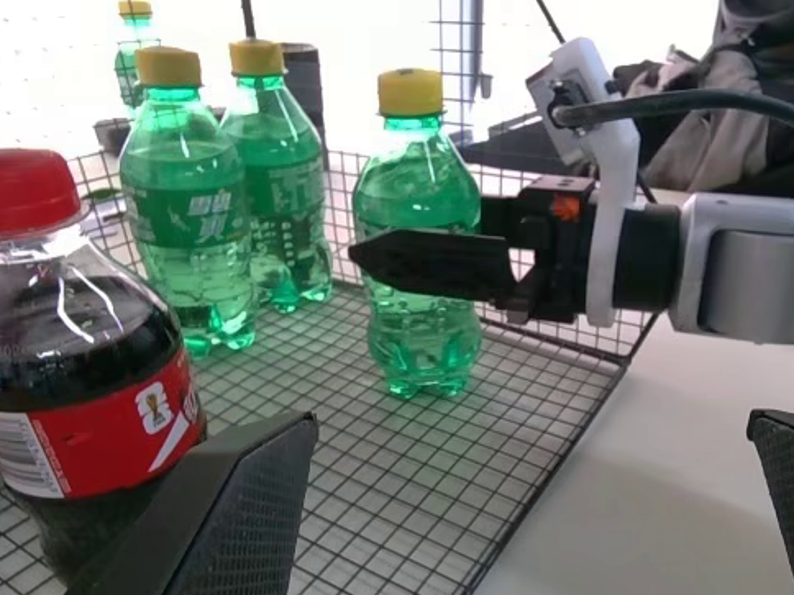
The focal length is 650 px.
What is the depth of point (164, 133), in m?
0.313
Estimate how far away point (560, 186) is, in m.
0.278
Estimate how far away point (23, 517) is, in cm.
26.6
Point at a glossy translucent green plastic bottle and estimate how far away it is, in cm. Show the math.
Location: (274, 138)
Edge pixels: (252, 39), (305, 303)
Apparent size = √((305 − 252)² + (303 − 39)²) = 269 px
Actual size ≈ 15.7 cm
Depth = focal length × actual size ÷ apparent size = 650 × 15.7 ÷ 269 = 37.9 cm
